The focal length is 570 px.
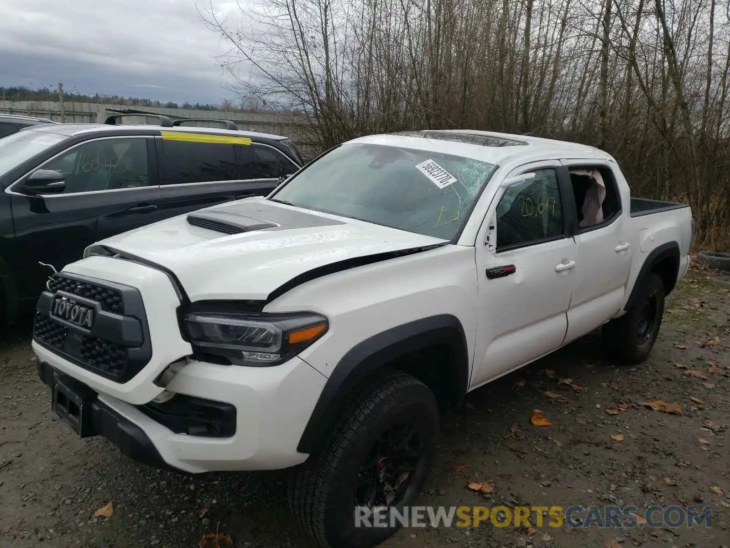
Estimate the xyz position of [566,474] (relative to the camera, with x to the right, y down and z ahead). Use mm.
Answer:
(1168, 1157, 3309)

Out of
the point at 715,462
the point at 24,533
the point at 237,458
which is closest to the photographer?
the point at 237,458

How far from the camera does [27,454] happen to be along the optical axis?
3240mm

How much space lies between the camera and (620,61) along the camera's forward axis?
948 cm

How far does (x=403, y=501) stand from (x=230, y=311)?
4.27 feet

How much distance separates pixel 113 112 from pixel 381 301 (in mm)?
5347

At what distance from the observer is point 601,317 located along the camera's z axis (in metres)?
4.11

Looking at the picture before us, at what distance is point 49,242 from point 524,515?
404cm

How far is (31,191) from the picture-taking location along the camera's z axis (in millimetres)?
4543

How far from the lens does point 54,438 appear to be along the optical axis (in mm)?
3408

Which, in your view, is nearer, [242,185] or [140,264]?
[140,264]

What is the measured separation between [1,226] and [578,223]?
13.8 feet

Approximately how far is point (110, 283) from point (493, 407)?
2798mm

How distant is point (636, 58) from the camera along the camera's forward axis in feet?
30.3

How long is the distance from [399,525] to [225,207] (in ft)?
6.62

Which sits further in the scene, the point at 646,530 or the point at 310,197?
the point at 310,197

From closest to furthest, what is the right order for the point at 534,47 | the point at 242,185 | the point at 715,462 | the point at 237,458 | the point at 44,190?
the point at 237,458, the point at 715,462, the point at 44,190, the point at 242,185, the point at 534,47

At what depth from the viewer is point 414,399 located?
2.57 metres

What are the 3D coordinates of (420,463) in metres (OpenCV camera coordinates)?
(0.27, 0.92, 2.78)

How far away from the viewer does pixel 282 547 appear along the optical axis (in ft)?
8.50

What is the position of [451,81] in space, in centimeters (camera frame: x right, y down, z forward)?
(153, -337, 1004)

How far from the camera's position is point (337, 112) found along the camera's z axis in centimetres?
1026
